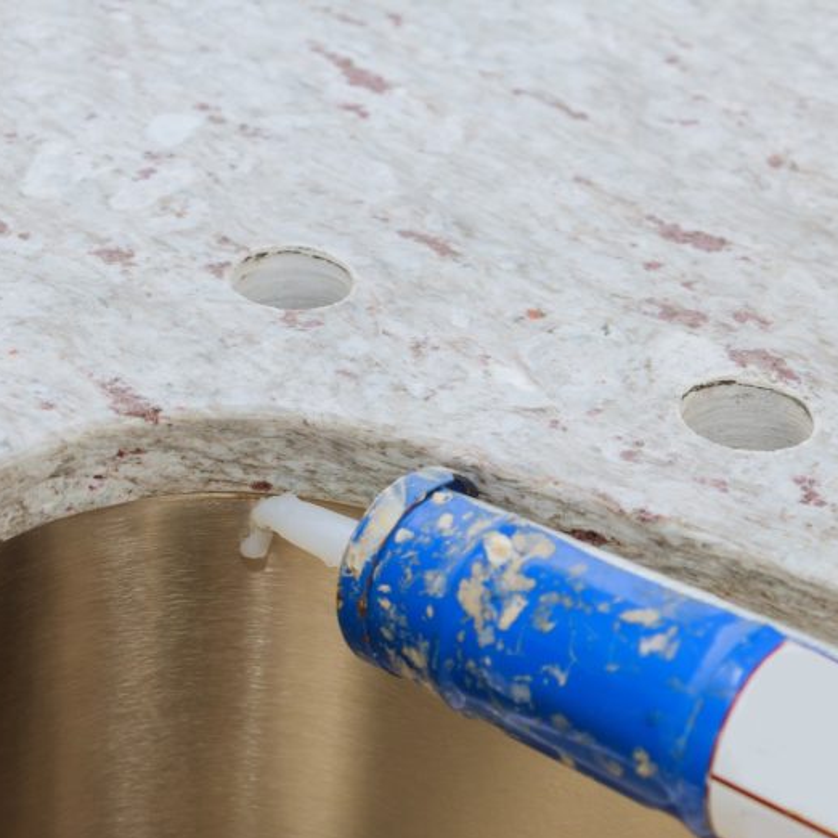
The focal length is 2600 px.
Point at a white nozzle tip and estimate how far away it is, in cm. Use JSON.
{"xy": [297, 528], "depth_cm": 69.6}
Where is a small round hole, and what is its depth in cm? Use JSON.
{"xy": [291, 278], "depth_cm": 75.9}
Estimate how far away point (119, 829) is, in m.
0.783
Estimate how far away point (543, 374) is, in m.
0.707
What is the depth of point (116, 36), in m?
0.869
